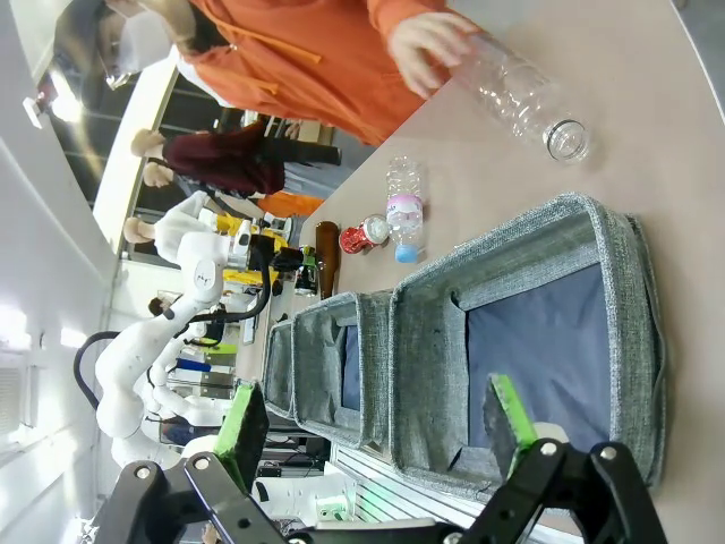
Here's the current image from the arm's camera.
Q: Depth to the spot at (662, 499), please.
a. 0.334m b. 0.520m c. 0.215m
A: c. 0.215m
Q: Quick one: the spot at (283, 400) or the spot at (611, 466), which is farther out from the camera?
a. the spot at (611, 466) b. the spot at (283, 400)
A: b. the spot at (283, 400)
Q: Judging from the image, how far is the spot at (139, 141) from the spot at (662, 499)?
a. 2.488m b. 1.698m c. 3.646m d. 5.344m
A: a. 2.488m
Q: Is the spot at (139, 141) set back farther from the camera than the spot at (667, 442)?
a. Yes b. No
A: a. Yes
